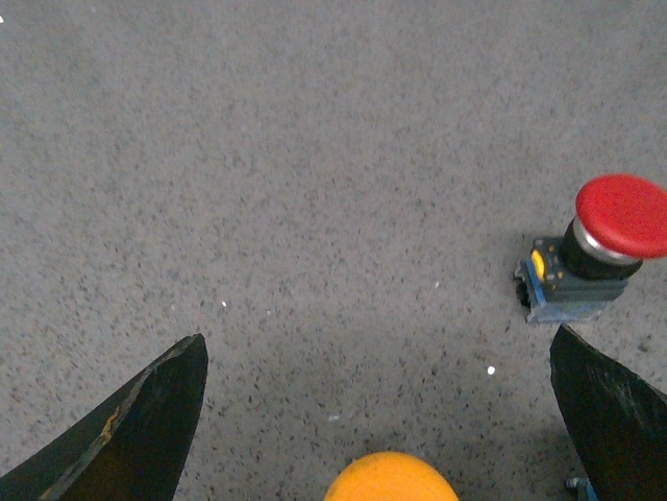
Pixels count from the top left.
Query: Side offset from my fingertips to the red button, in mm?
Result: Right by 99 millimeters.
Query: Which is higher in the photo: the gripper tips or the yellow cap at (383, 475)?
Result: The gripper tips.
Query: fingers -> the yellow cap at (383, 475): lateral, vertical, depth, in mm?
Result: Right by 4 millimeters, down by 32 millimeters and back by 14 millimeters.
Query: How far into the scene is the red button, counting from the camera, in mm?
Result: 153 millimeters.
